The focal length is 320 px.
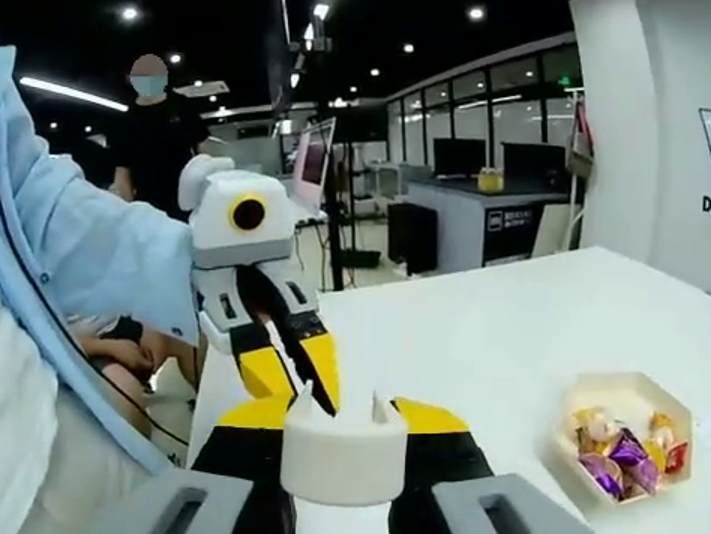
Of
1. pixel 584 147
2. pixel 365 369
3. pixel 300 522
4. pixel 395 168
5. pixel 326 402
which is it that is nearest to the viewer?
pixel 326 402

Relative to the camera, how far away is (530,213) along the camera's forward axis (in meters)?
2.129

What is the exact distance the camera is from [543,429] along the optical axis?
284 mm

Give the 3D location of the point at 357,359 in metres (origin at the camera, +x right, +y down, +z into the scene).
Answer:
(0.004, 0.135, 0.452)

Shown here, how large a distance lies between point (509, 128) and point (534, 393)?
163.69 inches

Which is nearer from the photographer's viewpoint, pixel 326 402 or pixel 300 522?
pixel 326 402

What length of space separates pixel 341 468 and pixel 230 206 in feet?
0.597

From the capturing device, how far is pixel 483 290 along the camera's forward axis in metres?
0.643

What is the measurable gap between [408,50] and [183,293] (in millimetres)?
4961

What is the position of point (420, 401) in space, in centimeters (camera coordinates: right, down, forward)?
(8.2, 16.5, 36.1)

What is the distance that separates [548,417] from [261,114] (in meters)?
5.822

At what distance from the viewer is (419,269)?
110.18 inches

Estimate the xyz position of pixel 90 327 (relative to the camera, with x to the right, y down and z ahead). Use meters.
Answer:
(-0.784, 0.193, 0.689)

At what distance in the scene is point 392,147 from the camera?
575.5 cm

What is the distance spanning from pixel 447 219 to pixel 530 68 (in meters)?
2.476

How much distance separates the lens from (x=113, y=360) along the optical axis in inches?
26.38

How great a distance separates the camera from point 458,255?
8.014 ft

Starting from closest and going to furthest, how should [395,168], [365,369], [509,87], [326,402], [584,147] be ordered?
1. [326,402]
2. [365,369]
3. [584,147]
4. [509,87]
5. [395,168]

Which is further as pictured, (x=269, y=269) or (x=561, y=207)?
(x=561, y=207)

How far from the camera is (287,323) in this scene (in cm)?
19.3

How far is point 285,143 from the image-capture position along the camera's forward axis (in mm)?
4809

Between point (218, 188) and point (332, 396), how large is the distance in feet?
0.493

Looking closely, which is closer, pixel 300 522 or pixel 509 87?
pixel 300 522
